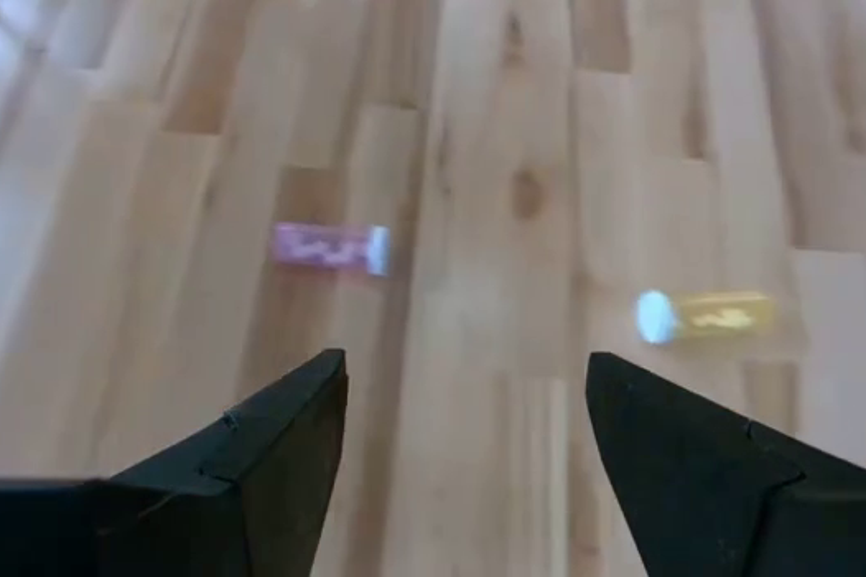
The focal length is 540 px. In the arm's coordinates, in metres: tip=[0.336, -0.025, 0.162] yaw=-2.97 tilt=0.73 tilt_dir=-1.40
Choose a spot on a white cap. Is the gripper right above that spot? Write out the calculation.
White cap: pixel (654, 312)
Where the gripper would land: (453, 452)
Gap right in the image ≈ 0.108 m
Gap up in the image ≈ 0.070 m
Image right, in the arm's axes = (cos(yaw), sin(yaw)) = (cos(-2.97), sin(-2.97)) = (-0.985, -0.171)
Image up, in the arm's axes = (-sin(yaw), cos(yaw)) = (0.171, -0.985)
Move = gap right × image right + gap up × image up = 0.108 × (-0.985, -0.171) + 0.070 × (0.171, -0.985) = (-0.094, -0.087) m
Target = tip + move = (0.336, -0.025) + (-0.094, -0.087) = (0.242, -0.112) m
Distance to move = √((-0.094)² + (-0.087)²) = 0.128 m
Lined up (within 0.02 m)? 0.128 ≥ 0.02, so no
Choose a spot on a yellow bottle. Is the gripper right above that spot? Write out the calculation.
Yellow bottle: pixel (713, 314)
Where the gripper would land: (453, 452)
Gap right in the image ≈ 0.148 m
Gap up in the image ≈ 0.073 m
Image right, in the arm's axes = (cos(yaw), sin(yaw)) = (cos(-2.97), sin(-2.97)) = (-0.985, -0.171)
Image up, in the arm's axes = (-sin(yaw), cos(yaw)) = (0.171, -0.985)
Move = gap right × image right + gap up × image up = 0.148 × (-0.985, -0.171) + 0.073 × (0.171, -0.985) = (-0.133, -0.097) m
Target = tip + move = (0.336, -0.025) + (-0.133, -0.097) = (0.203, -0.122) m
Distance to move = √((-0.133)² + (-0.097)²) = 0.165 m
Lined up (within 0.02 m)? 0.165 ≥ 0.02, so no
